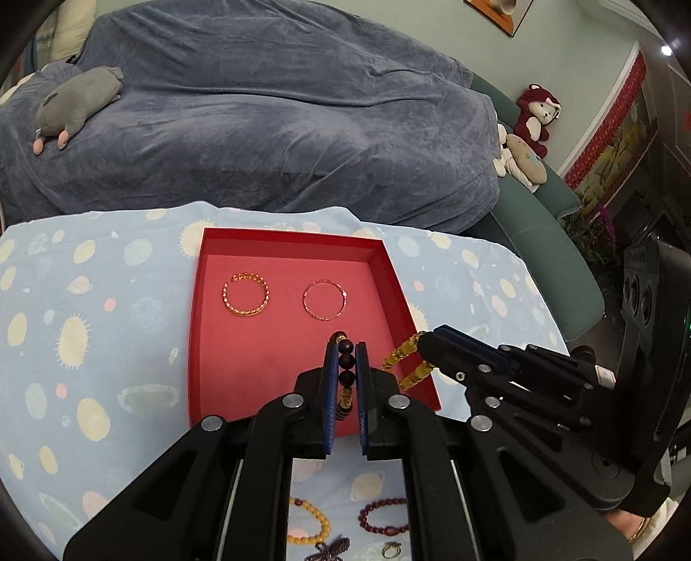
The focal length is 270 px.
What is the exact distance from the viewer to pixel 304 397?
78 millimetres

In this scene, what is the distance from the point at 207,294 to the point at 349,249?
199mm

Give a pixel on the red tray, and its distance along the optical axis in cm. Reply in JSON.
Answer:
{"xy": [197, 328], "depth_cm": 24.0}

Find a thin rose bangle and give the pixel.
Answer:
(325,299)

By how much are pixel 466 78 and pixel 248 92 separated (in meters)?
1.29

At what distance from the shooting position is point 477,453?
0.05m

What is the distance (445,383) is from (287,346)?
0.21 m

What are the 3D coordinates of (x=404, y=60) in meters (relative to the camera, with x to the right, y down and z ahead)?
(0.301, -1.134, 0.997)

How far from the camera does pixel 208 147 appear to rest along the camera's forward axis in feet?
1.99

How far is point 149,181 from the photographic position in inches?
22.99

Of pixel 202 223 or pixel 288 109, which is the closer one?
pixel 202 223

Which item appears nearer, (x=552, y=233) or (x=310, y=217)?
(x=310, y=217)

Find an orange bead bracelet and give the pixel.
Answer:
(309, 524)

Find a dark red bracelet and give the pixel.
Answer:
(384, 518)

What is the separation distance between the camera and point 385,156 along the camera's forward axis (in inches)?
33.07

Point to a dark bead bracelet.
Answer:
(346,364)

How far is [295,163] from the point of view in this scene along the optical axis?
73.3 centimetres

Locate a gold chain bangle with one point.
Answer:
(245, 294)

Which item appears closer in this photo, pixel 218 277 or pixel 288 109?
pixel 218 277

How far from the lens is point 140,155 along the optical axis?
20.69 inches

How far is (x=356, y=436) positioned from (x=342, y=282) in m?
0.20

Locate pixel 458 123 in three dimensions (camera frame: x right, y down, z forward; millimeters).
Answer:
(541, -756, 1037)

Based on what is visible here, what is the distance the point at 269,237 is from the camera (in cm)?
32.2
